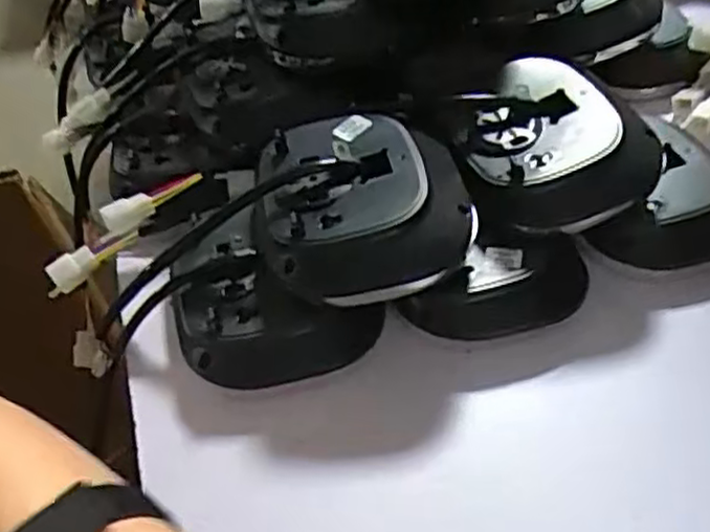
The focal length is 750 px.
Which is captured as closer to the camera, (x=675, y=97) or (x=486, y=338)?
(x=486, y=338)

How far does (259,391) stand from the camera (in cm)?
39.6

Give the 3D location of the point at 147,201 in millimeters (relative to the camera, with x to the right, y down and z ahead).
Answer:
(-128, -40, 464)

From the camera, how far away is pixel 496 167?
0.422m

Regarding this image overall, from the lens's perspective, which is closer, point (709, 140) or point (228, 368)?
point (228, 368)

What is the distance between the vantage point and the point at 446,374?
40.9cm

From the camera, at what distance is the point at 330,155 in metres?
0.415

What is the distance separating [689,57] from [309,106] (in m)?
0.294

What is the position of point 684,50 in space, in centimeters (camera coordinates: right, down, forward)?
(24.8, -16.2, 56.8)

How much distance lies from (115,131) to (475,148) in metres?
0.259

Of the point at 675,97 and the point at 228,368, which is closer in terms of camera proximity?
the point at 228,368

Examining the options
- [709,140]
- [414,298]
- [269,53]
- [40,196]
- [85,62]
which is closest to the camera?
[414,298]

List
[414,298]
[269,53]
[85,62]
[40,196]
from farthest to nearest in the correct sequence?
[40,196] → [85,62] → [269,53] → [414,298]

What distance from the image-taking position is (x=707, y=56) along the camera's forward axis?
22.14 inches

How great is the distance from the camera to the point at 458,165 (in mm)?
448

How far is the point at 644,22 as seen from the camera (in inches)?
22.19

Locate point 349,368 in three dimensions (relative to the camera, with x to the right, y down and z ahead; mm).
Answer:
(-3, 54, 400)

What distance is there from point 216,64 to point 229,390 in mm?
224

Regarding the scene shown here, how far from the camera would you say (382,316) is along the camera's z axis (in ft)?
1.284

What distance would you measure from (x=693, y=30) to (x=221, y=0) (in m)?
0.357

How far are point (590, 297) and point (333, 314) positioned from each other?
151 mm

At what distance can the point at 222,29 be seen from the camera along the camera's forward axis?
52.3 centimetres

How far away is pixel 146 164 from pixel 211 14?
13.0 cm
